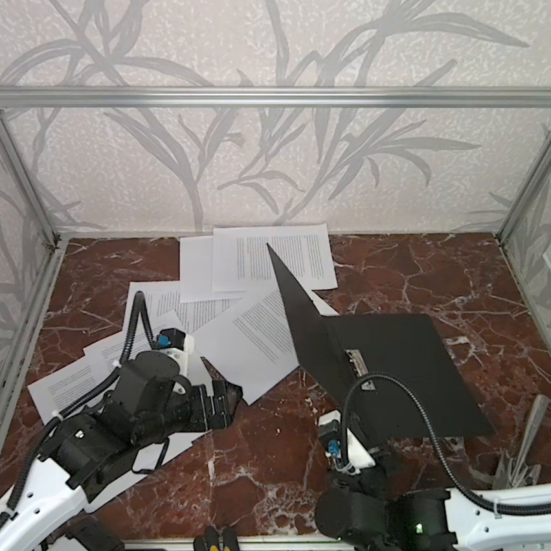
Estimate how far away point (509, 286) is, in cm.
115.1
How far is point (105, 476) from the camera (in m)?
0.518
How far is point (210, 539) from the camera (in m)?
0.773
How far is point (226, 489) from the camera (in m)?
0.846
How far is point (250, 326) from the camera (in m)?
1.061
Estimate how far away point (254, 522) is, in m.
0.809
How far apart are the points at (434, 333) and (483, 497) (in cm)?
53.9
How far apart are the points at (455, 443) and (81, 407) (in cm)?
68.4
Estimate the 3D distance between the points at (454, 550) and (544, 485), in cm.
12.6
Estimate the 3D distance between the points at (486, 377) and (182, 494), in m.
0.648
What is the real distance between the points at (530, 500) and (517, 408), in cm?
47.5
